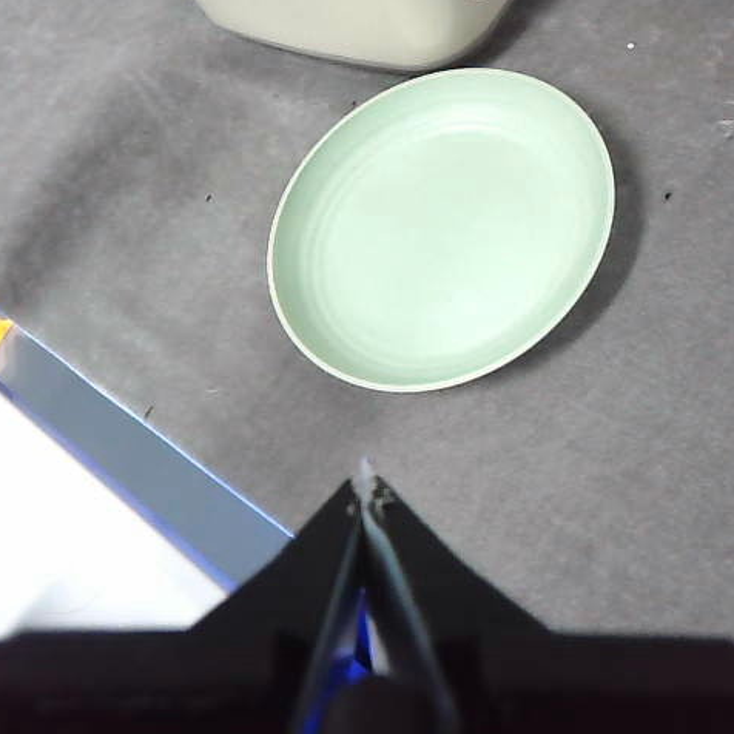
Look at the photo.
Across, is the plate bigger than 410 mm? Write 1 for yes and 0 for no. 0
